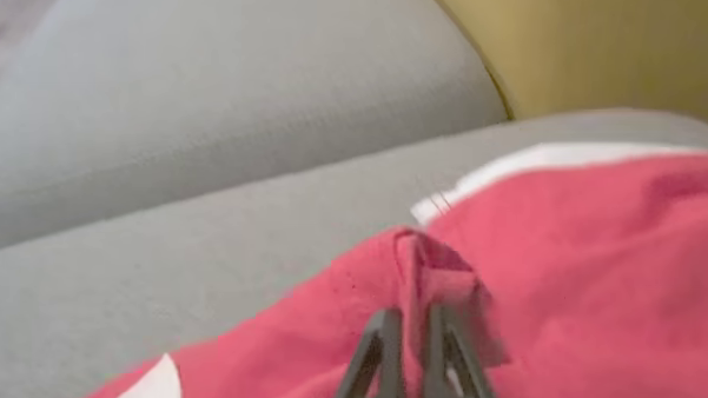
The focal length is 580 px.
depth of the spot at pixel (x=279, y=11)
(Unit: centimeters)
approximately 68.1 cm

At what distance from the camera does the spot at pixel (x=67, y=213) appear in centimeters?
approximately 52.6 cm

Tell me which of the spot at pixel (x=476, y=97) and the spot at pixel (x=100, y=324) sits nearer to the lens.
the spot at pixel (x=100, y=324)

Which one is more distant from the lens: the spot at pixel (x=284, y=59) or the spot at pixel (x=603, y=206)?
the spot at pixel (x=284, y=59)

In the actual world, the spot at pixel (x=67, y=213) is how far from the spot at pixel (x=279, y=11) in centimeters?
approximately 31.6 cm

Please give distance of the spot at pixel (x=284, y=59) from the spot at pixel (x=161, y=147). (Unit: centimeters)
approximately 14.4 cm

